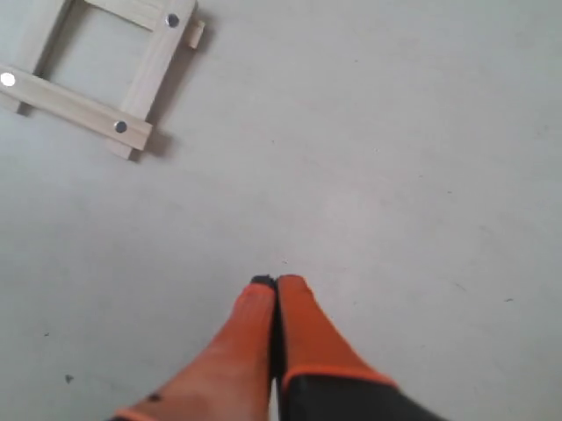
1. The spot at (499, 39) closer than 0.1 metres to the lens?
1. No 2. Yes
1. No
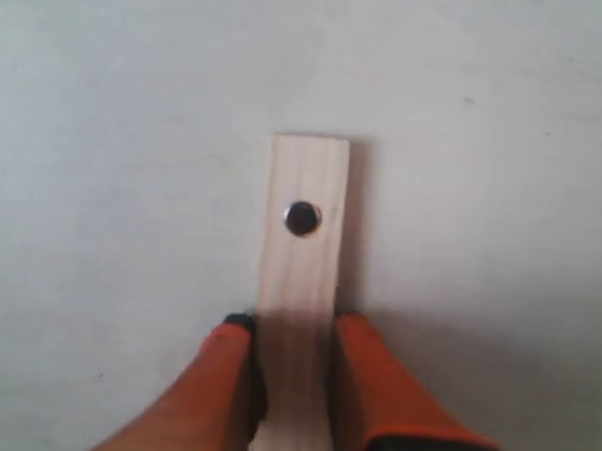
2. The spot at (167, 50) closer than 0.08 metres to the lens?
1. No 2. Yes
1. No
